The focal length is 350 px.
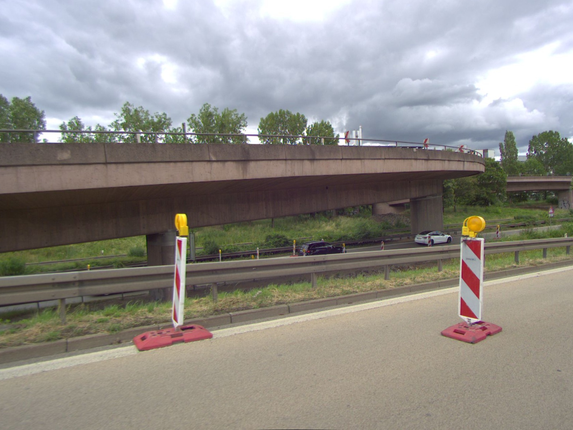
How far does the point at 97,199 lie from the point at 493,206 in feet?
277

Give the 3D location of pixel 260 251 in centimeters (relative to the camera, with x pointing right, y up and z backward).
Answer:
(-253, -337, -3435)

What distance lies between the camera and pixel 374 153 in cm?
1646

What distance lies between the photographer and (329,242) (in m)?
37.9

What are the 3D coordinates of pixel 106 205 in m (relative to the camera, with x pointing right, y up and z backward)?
(-6.87, 0.37, -13.76)

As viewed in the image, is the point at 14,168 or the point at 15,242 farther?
the point at 15,242

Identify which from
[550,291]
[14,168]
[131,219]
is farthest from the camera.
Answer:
[131,219]

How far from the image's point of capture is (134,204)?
14.3 metres

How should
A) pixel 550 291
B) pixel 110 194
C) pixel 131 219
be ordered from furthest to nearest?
1. pixel 131 219
2. pixel 110 194
3. pixel 550 291

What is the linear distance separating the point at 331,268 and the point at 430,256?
3.17m

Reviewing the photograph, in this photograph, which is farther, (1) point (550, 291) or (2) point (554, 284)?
(2) point (554, 284)

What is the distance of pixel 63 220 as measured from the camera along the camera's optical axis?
1303 cm

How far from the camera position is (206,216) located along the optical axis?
52.0ft

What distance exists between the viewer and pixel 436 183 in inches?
1386

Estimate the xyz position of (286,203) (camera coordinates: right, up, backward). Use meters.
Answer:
(0.02, 0.58, -18.39)

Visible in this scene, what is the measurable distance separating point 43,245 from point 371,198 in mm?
17859

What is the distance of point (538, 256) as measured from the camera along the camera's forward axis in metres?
11.6

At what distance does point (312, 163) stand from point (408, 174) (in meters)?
12.8

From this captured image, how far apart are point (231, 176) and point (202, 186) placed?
2371mm

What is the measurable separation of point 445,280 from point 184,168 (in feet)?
26.7

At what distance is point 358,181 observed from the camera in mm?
22289

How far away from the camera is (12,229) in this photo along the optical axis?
485 inches

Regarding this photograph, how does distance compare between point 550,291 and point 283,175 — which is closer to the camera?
point 550,291
